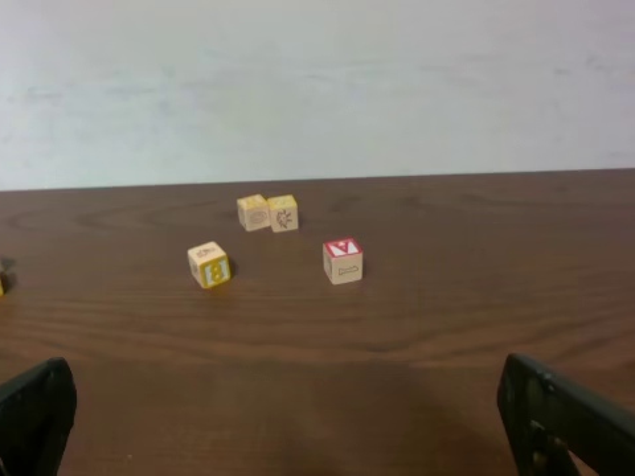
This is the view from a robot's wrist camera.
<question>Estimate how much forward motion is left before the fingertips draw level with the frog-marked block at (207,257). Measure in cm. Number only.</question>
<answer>28.0</answer>
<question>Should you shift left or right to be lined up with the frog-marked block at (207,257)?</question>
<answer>left</answer>
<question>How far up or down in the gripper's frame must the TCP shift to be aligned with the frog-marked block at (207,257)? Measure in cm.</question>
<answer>down: 11.1</answer>
